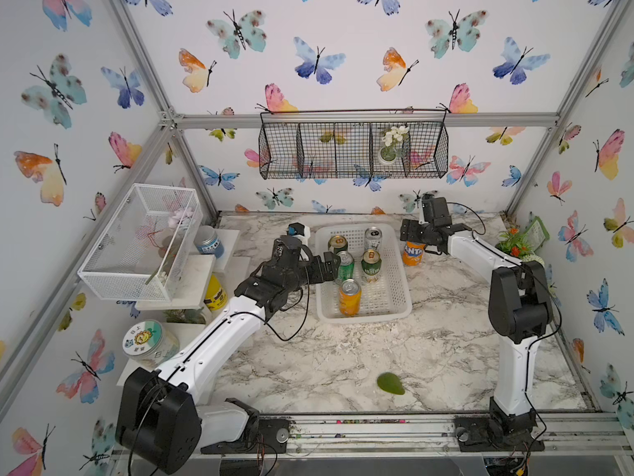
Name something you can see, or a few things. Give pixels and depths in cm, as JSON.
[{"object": "silver drink can", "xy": [373, 235], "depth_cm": 97.5}, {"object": "orange yellow Schweppes can", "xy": [350, 290], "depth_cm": 88.6}, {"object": "white flowers in vase", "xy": [387, 154], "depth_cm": 97.6}]
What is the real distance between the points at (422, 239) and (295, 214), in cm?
56.3
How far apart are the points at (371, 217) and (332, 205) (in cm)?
16.1
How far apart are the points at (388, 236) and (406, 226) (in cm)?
10.5
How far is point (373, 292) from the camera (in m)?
1.009
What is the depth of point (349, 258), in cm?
96.0
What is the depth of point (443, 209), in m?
0.806
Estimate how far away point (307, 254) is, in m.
0.635
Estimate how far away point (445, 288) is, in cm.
102.2
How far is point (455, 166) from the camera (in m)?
1.102
